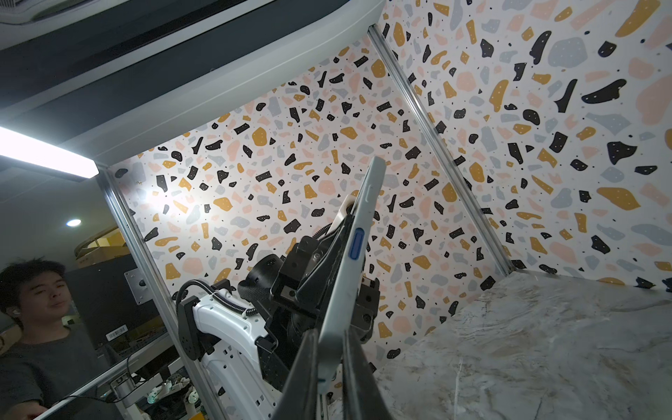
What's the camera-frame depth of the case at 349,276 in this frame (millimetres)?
Roughly 112mm.
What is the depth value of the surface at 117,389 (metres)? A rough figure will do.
Roughly 0.68m from the viewpoint.
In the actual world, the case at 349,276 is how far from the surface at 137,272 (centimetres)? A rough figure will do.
Around 98cm.
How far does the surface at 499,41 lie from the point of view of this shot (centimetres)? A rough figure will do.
Somewhere near 54cm.
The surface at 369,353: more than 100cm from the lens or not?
no
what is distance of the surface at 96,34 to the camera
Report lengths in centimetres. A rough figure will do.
The camera is 147cm from the surface at 96,34.
